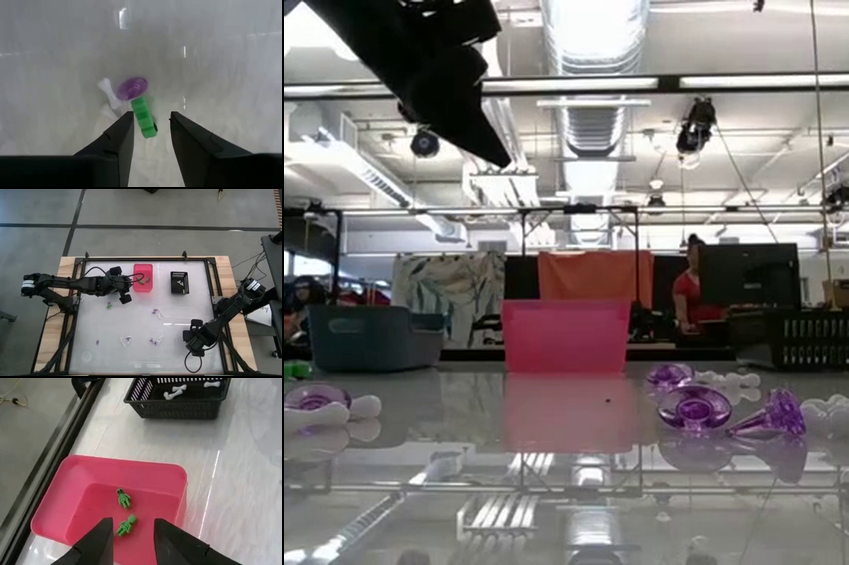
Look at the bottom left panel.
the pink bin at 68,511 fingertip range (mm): 263
